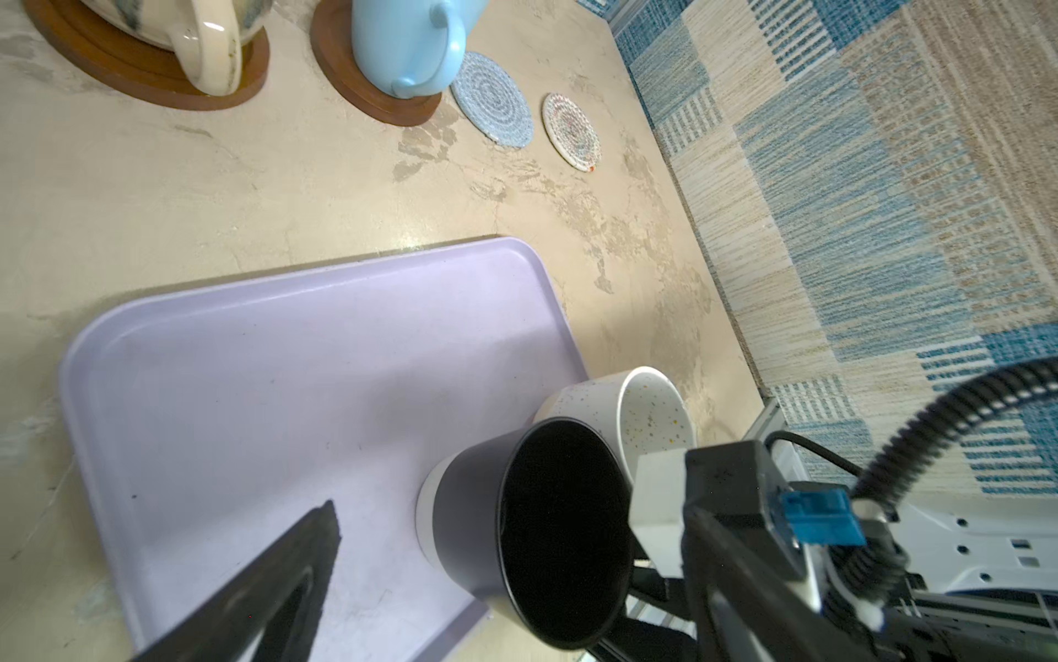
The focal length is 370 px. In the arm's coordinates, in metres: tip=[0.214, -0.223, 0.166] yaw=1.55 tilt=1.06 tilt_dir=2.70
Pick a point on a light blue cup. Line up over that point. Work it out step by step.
Light blue cup: pixel (409, 35)
Spot straight below the gripper: (341, 524)
Gap right in the picture ≈ -0.028 m (measured in the arm's xy plane; from this camera angle, the point appears right of the landing spot)
Gap up in the picture ≈ 0.280 m
Picture right, in the arm's axes = (cos(yaw), sin(yaw)) = (cos(1.55), sin(1.55)) = (0.021, 1.000)
Picture up, in the arm's axes = (-sin(yaw), cos(yaw)) = (-1.000, 0.021)
Move = gap right * picture right + gap up * picture up = -0.028 * (0.021, 1.000) + 0.280 * (-1.000, 0.021) = (-0.281, -0.022) m
New position = tip + move = (0.214, -0.223) + (-0.281, -0.022) = (-0.067, -0.245) m
Length of the move = sqrt((-0.281)^2 + (-0.022)^2) = 0.282 m
Lined up already (within 0.02 m)? 0.282 >= 0.02, so no
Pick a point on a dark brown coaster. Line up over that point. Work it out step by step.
Dark brown coaster: pixel (138, 67)
Spot straight below the gripper: (341, 524)
Gap right in the picture ≈ -0.151 m
Gap up in the picture ≈ 0.211 m
Picture right, in the arm's axes = (cos(yaw), sin(yaw)) = (cos(1.55), sin(1.55)) = (0.021, 1.000)
Picture up, in the arm's axes = (-sin(yaw), cos(yaw)) = (-1.000, 0.021)
Move = gap right * picture right + gap up * picture up = -0.151 * (0.021, 1.000) + 0.211 * (-1.000, 0.021) = (-0.214, -0.147) m
New position = tip + move = (0.214, -0.223) + (-0.214, -0.147) = (0.000, -0.370) m
Length of the move = sqrt((-0.214)^2 + (-0.147)^2) = 0.260 m
Lined up already (within 0.02 m)? 0.260 >= 0.02, so no
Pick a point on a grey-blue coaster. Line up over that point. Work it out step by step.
Grey-blue coaster: pixel (486, 92)
Spot straight below the gripper: (341, 524)
Gap right in the picture ≈ 0.071 m
Gap up in the picture ≈ 0.378 m
Picture right, in the arm's axes = (cos(yaw), sin(yaw)) = (cos(1.55), sin(1.55)) = (0.021, 1.000)
Picture up, in the arm's axes = (-sin(yaw), cos(yaw)) = (-1.000, 0.021)
Move = gap right * picture right + gap up * picture up = 0.071 * (0.021, 1.000) + 0.378 * (-1.000, 0.021) = (-0.377, 0.079) m
New position = tip + move = (0.214, -0.223) + (-0.377, 0.079) = (-0.163, -0.144) m
Length of the move = sqrt((-0.377)^2 + 0.079^2) = 0.385 m
Lined up already (within 0.02 m)? 0.385 >= 0.02, so no
